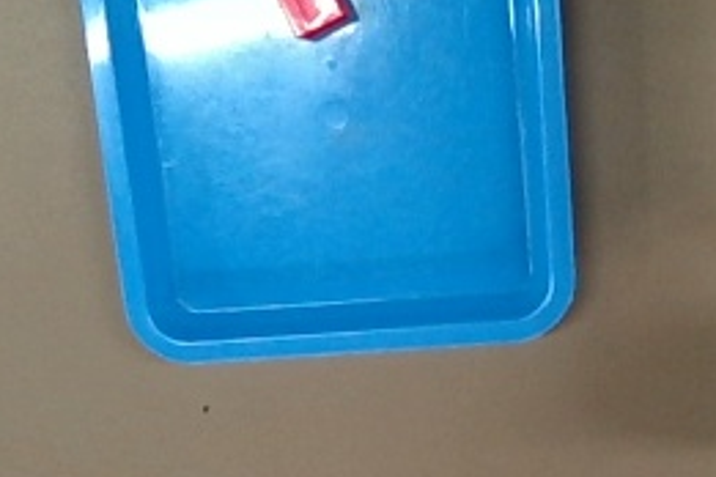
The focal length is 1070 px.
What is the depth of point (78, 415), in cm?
66.6
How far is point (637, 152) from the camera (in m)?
0.614
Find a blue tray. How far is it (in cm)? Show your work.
Location: (355, 190)
Opposite edges: (92, 68), (559, 26)
Size in the image = sqrt((559 - 92)^2 + (68 - 26)^2) = 469 px
Physical size ≈ 26.1 cm
Depth = focal length * physical size / size in the image = 1070 * 26.1 / 469 = 59.5 cm
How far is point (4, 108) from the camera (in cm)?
62.6
